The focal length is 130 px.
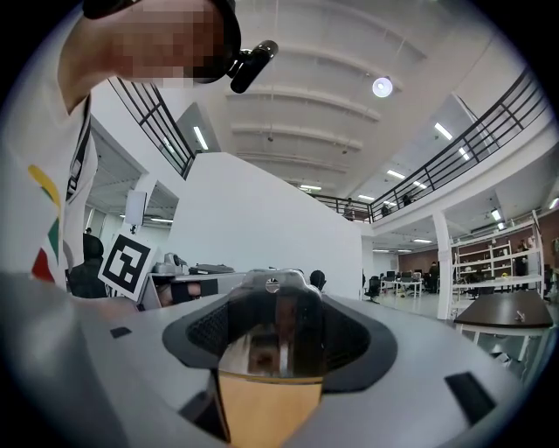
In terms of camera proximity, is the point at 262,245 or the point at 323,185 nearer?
the point at 262,245

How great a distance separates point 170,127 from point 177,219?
7.135 feet

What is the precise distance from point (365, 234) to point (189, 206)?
560.7 cm

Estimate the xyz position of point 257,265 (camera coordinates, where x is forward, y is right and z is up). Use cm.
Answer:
(233.1, -36.5, -67.5)

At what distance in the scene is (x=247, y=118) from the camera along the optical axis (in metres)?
4.522

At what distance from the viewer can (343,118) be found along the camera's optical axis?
160.53 inches

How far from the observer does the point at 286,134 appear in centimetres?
509.2

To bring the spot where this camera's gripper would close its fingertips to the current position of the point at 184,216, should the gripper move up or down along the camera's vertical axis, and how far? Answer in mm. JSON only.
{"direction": "up", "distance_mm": 297}

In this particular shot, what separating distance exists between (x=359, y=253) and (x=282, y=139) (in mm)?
5566

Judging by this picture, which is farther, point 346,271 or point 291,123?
point 291,123

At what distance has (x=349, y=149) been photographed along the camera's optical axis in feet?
17.318

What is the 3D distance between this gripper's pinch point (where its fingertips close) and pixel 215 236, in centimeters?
258.6

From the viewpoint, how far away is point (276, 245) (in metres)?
2.474

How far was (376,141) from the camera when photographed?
4153mm

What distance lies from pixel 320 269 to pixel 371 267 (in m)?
4.911

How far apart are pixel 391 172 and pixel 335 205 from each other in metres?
3.960

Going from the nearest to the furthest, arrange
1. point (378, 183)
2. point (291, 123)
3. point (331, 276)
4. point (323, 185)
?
point (331, 276), point (291, 123), point (378, 183), point (323, 185)

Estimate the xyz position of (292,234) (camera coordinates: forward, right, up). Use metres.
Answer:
(2.562, 0.286, -0.133)

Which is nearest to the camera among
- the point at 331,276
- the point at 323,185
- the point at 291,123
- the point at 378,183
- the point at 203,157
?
the point at 331,276

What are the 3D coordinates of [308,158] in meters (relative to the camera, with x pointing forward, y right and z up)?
(6.249, 1.604, 3.552)

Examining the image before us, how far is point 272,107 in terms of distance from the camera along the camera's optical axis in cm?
404.0

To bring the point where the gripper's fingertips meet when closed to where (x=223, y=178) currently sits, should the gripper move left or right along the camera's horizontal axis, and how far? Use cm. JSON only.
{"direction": "left", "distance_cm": 122.7}

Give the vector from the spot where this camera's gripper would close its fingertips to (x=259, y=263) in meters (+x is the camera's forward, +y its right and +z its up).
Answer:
(2.241, -0.312, -0.593)

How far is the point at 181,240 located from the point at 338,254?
3194mm

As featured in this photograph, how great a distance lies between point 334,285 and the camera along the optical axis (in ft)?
7.744

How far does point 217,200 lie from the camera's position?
261.5 centimetres
